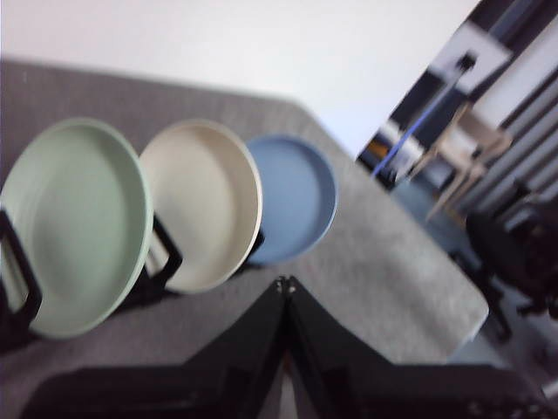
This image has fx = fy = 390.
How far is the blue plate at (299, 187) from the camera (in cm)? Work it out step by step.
Actual size ≈ 18.2 cm
Opposite edges: (292, 137), (293, 256)
Size in the image = √((293 − 292)² + (256 − 137)²) = 119 px
Distance from the camera = focal length × actual size / size in the image = 390 × 18.2 / 119 = 59.6 cm
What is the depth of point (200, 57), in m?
0.88
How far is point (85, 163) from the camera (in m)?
0.39
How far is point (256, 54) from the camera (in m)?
0.97
